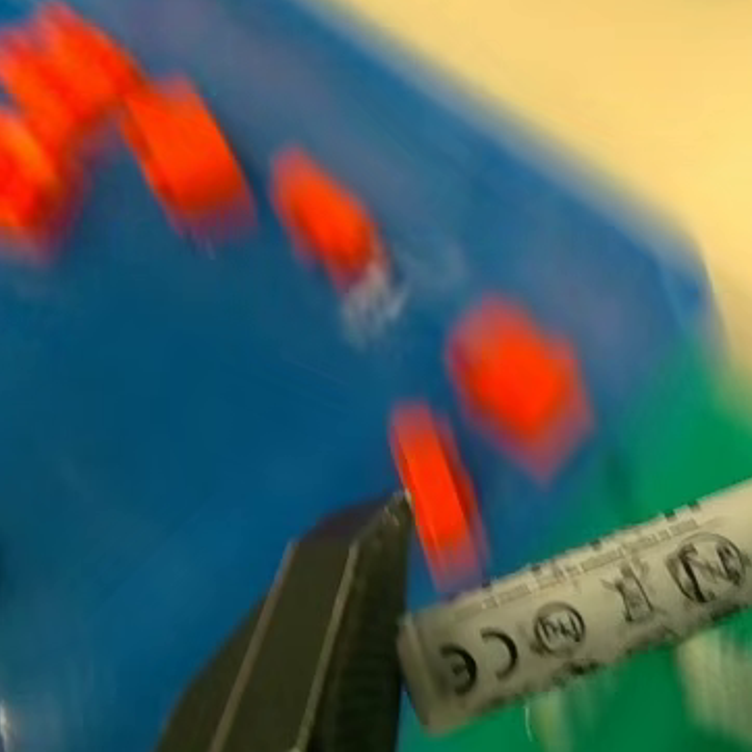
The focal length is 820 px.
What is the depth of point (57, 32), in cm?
24.1
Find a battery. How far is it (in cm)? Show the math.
Position in the image: (640, 588)
Edge pixels: (583, 547), (626, 655)
Span in pixels = √((626 - 583)² + (655 - 547)²) = 116 px
Real span ≈ 1.3 cm
Depth = focal length · real span / span in pixels = 820 · 1.3 / 116 = 9.2 cm
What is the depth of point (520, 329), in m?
0.220
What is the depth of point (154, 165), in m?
0.228
